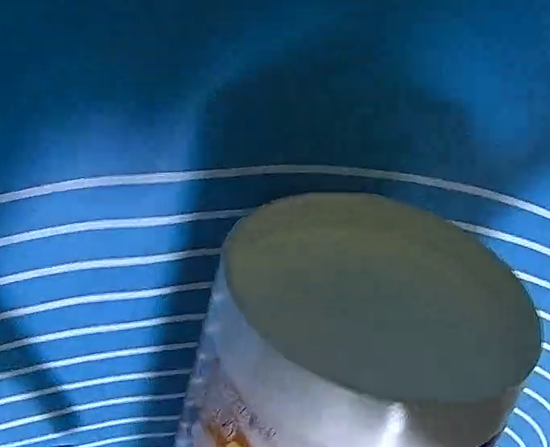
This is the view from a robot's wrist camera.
est. distance the spot at pixel 219,36 to the spot at pixel 72,91 (inches): 0.9
the spot at pixel 53,79 / the spot at pixel 46,48 distance (inches): 0.2
the spot at pixel 68,52 depth (from camera) (inches): 3.3
the spot at pixel 53,79 z-depth (inches): 3.3
range to the spot at pixel 46,48 (inches): 3.2
lens-to-spot at pixel 72,91 distance (inches): 3.4
